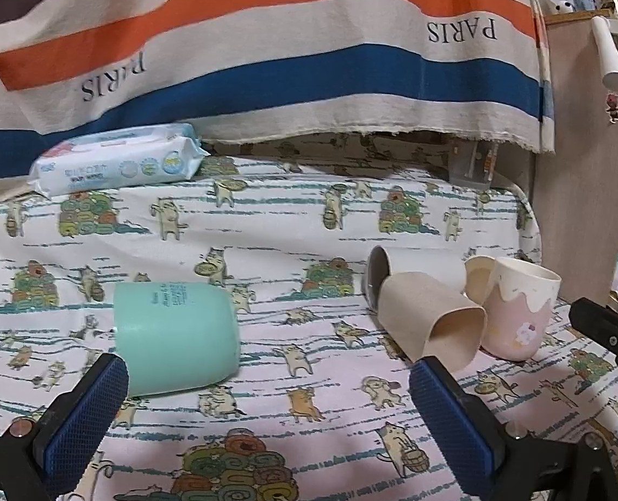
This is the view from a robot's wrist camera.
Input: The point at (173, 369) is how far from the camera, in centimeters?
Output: About 21.0 centimeters
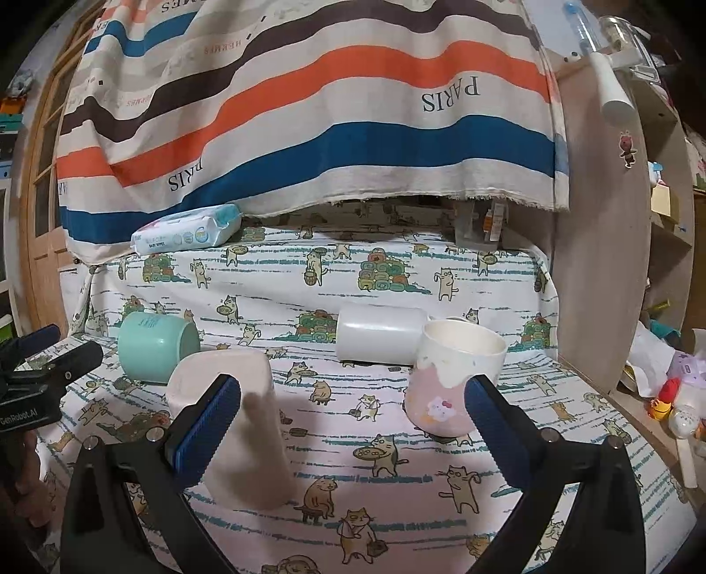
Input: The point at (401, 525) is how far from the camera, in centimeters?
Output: About 13.4 centimeters
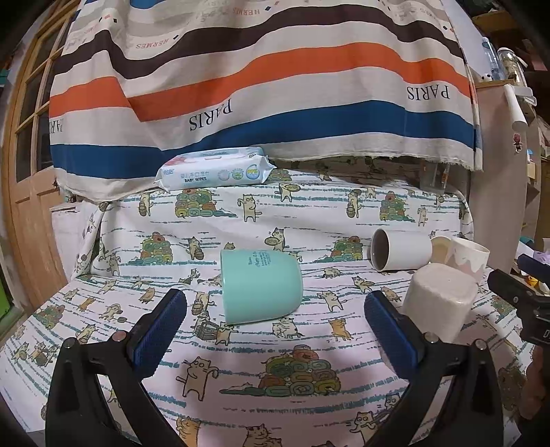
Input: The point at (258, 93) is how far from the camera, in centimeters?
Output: About 36.5 centimeters
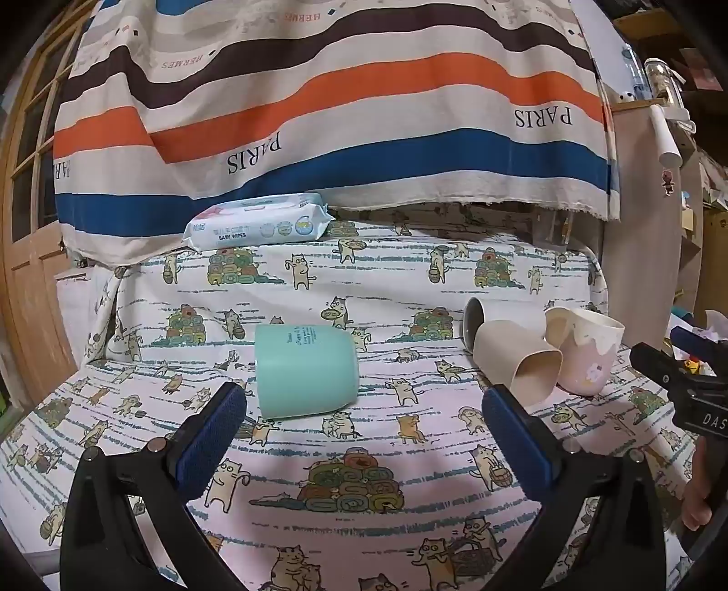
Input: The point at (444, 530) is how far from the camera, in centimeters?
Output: About 13.5 centimeters
